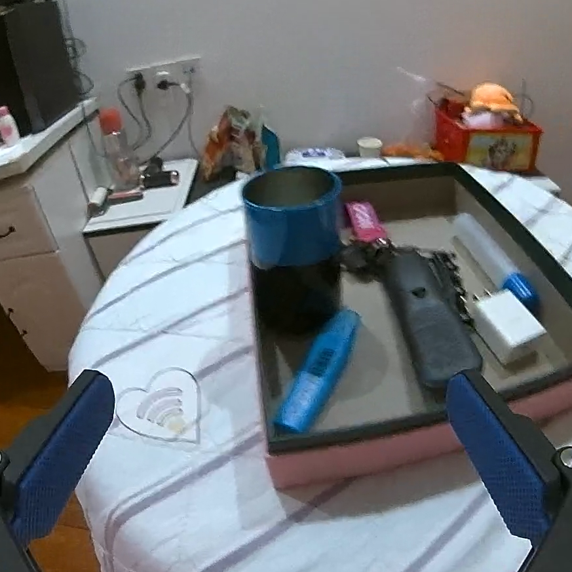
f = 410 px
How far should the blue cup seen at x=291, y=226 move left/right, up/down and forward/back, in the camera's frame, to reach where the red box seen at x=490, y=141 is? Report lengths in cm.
65.2 cm to the right, 32.9 cm up, 82.2 cm forward
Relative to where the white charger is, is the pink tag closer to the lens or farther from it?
Farther
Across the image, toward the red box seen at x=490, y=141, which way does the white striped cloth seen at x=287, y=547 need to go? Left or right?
Right
